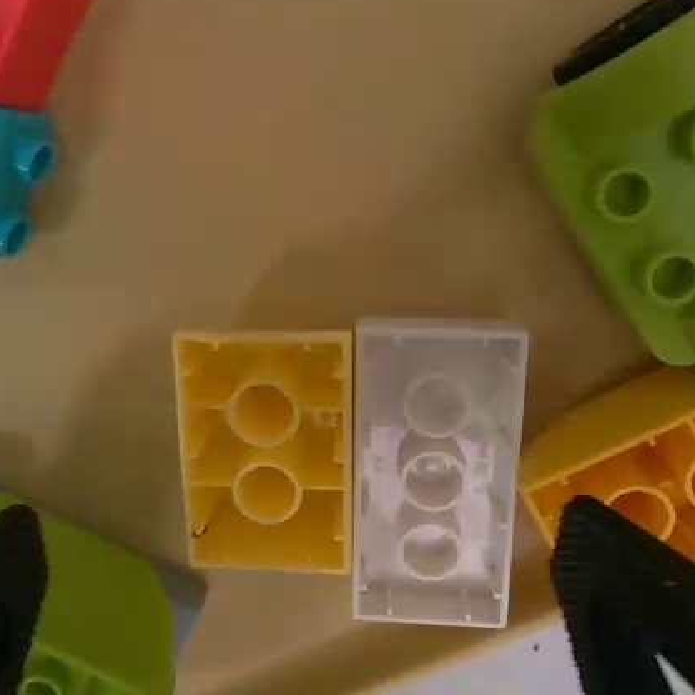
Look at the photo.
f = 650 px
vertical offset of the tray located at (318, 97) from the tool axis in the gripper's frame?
0.053 m up.
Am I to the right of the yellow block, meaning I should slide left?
Yes.
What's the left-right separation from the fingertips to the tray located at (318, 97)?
0.003 m to the right.
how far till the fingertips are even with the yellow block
Approx. 0.030 m.
